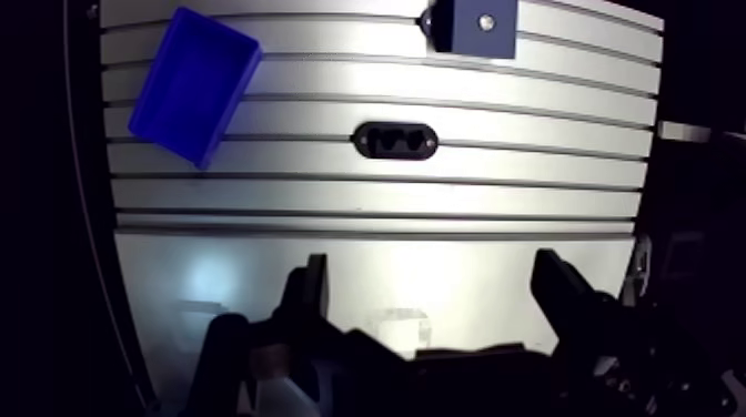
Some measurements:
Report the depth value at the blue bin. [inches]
19.0 inches

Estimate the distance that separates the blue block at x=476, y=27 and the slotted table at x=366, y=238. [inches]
11.7 inches

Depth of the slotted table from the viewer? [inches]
21.9 inches

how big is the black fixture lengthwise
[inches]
4.3 inches

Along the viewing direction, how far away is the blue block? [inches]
16.2 inches

